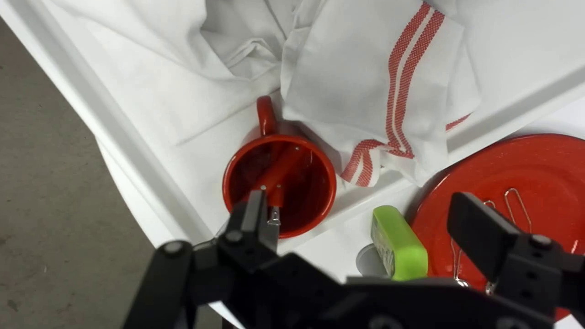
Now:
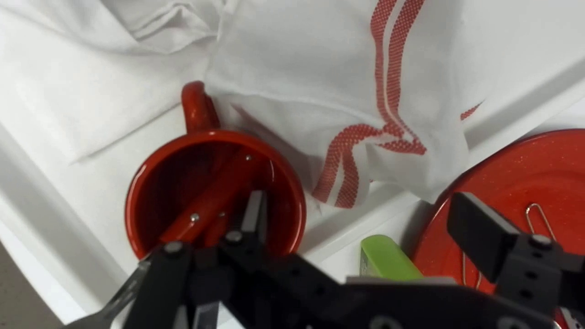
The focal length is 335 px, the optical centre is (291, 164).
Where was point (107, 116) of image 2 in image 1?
[198, 113]
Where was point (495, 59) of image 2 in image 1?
[488, 76]
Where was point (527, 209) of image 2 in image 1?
[506, 192]
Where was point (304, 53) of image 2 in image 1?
[341, 90]
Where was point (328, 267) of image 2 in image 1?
[348, 227]
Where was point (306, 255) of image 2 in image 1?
[331, 218]
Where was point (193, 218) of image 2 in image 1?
[262, 188]
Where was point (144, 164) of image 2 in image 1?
[234, 156]
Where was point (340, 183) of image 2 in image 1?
[360, 171]
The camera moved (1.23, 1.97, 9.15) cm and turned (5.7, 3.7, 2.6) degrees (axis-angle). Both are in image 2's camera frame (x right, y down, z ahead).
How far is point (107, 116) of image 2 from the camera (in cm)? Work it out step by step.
Match in image 1: (198, 113)
Lens distortion: small
Corrected for the turn = (198, 113) rotated by (-5.7, -3.7, -2.6) degrees = (174, 151)
Disparity in x = 174 - 107 = 67 px
Pixels from centre = 174 - 291 = -117 px
Depth = (focal length · move right - pixels from centre · move ahead) / disparity = (335 · 1.23 - (-117) · 9.15) / 67 = (412.05 - (-1070.55)) / 67 = 1482.6 / 67 = 22.1 cm
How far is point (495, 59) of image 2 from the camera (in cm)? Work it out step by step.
Match in image 1: (488, 76)
Lens distortion: small
Corrected for the turn = (488, 76) rotated by (-5.7, -3.7, -2.6) degrees = (453, 105)
Disparity in y = 105 - 59 = 46 px
Pixels from centre = 105 - 164 = -59 px
Depth = (focal length · move down - pixels from centre · move ahead) / disparity = (335 · 1.97 - (-59) · 9.15) / 46 = (659.95 - (-539.85)) / 46 = 1199.8 / 46 = 26.1 cm
